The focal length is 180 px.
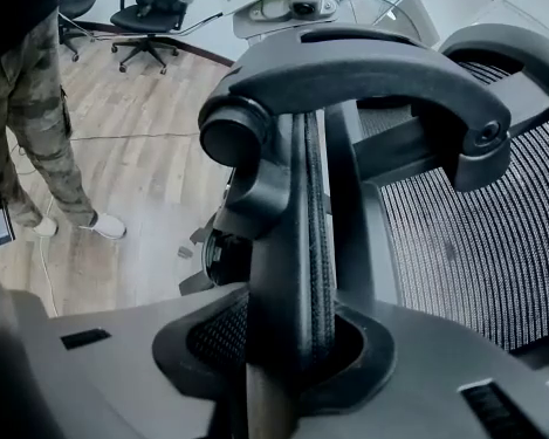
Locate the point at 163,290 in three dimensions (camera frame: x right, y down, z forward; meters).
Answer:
(-0.551, 0.373, 0.793)

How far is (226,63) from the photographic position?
1.471 meters

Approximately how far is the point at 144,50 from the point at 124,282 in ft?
6.032

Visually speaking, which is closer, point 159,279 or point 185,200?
point 159,279

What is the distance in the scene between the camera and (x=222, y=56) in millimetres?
1390

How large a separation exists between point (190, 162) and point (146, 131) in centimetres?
36.5

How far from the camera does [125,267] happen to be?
71.3cm

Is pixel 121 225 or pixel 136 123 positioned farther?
pixel 136 123

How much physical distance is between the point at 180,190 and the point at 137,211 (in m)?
0.271

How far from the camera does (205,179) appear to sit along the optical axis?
42.01 inches

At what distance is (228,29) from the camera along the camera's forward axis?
44.41 inches

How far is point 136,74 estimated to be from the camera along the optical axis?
2.995ft

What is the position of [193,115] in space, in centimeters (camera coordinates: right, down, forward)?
(-62.1, -77.5, 112.8)

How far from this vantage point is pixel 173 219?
90.8 centimetres

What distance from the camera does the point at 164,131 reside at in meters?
0.978

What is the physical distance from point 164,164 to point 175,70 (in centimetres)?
102.1

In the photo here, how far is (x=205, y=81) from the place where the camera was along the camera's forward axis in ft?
4.179

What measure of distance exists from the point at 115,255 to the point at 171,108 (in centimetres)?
105.7

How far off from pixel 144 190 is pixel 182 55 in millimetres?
1523

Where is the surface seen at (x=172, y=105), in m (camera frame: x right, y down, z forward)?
(-0.773, -0.826, 1.046)
